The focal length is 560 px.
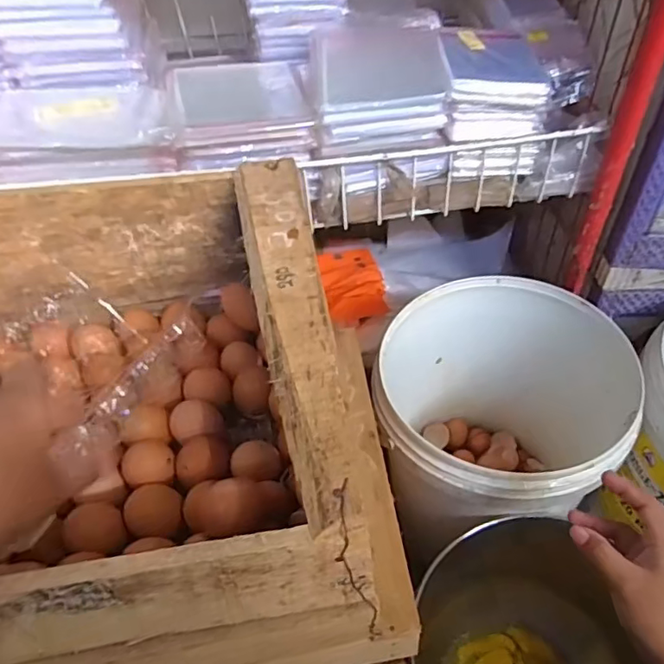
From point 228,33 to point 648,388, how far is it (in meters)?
0.69

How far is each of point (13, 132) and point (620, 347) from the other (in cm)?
67.1

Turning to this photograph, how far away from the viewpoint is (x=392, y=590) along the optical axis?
1.464ft

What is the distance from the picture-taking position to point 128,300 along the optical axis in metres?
0.62

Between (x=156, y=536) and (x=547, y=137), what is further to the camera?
(x=547, y=137)

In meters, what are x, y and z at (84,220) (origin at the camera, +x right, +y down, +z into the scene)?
(-0.214, -0.090, 0.563)

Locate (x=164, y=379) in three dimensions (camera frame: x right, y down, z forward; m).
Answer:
(-0.150, 0.052, 0.550)

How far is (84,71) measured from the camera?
2.247 ft

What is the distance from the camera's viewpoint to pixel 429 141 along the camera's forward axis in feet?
1.95

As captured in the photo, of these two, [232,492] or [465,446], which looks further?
[465,446]

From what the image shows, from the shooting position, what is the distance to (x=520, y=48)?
612 millimetres

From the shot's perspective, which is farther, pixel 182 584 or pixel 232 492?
pixel 232 492

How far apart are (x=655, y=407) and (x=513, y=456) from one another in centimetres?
29.0

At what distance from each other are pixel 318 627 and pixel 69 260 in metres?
0.42

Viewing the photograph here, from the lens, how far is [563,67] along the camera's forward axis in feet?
2.23

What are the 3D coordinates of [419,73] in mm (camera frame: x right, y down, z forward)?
(93, -241, 577)

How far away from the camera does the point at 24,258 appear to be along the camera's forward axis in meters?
0.58

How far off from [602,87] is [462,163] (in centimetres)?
21.3

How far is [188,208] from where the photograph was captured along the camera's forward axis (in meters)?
0.56

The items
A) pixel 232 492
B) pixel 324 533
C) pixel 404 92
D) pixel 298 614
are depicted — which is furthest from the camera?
pixel 404 92

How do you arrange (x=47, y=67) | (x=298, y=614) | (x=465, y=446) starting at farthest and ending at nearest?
(x=465, y=446)
(x=47, y=67)
(x=298, y=614)

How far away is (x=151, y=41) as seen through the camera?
0.75m

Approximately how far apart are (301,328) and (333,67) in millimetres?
325
